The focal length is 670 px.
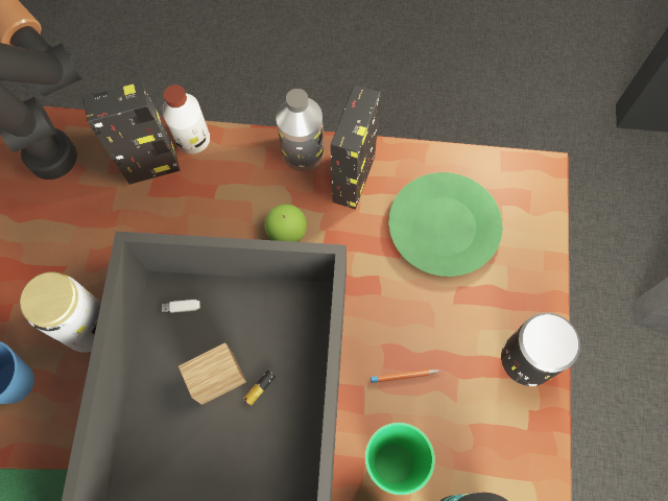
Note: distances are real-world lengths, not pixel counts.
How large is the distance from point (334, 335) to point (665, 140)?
1644 mm

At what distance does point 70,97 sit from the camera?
213.0 centimetres

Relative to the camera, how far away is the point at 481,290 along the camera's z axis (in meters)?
0.955

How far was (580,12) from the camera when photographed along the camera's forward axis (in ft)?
7.270

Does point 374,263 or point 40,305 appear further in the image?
point 374,263

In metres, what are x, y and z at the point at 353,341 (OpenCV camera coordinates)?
(0.027, 0.127, 0.931)

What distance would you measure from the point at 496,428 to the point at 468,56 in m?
1.550

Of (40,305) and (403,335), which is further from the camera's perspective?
(403,335)

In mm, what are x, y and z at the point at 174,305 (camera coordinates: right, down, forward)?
(-224, 77, 941)

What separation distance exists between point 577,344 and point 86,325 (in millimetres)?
612

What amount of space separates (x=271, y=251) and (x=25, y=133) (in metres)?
0.384

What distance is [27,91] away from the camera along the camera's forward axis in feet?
7.024

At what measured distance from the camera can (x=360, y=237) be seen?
0.987m

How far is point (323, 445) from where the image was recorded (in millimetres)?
767

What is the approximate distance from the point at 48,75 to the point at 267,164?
0.331m

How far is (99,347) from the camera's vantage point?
0.812m

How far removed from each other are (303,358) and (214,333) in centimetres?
13.0

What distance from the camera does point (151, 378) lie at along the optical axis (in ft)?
3.000

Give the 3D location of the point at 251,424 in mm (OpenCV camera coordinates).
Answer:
(-110, 231, 891)

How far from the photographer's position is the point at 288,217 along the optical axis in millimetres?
939
